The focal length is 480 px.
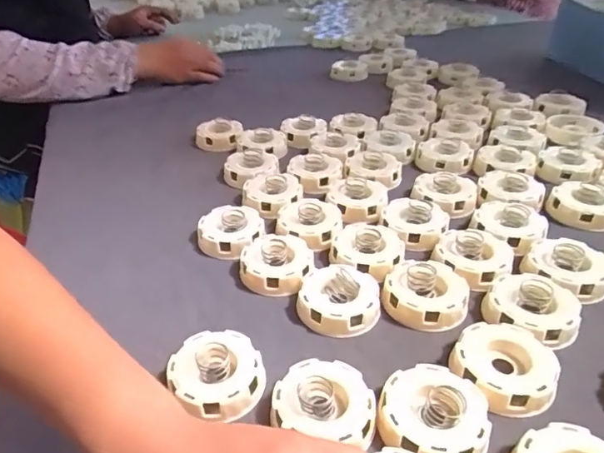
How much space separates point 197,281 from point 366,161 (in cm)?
25.9

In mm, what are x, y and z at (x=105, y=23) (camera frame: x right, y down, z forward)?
(-506, -522, 1207)

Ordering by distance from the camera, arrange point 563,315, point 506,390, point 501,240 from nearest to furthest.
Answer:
1. point 506,390
2. point 563,315
3. point 501,240

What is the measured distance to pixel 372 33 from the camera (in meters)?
1.119

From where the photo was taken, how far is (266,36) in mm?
1177

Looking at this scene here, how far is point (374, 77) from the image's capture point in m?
0.903

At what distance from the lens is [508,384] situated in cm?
32.3

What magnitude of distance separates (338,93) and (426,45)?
0.389 metres

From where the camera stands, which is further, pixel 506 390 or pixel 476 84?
pixel 476 84

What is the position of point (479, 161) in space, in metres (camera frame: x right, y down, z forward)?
(0.212, -0.079, 0.594)

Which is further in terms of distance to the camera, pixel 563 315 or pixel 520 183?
pixel 520 183

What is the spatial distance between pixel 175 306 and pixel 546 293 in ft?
0.988

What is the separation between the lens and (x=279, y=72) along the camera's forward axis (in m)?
1.013

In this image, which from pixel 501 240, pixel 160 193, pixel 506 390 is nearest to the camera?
pixel 506 390

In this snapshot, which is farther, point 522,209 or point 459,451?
point 522,209

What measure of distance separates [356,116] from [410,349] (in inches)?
16.23

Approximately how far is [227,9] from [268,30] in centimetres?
35.8

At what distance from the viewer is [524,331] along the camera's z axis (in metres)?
0.360

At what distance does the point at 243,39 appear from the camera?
1.162 metres

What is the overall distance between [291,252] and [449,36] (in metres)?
0.957

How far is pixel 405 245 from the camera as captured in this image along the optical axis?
0.452 metres

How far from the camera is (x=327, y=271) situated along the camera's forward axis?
16.49 inches

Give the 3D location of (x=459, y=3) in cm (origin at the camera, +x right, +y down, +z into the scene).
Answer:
(48.7, -69.3, 153.4)
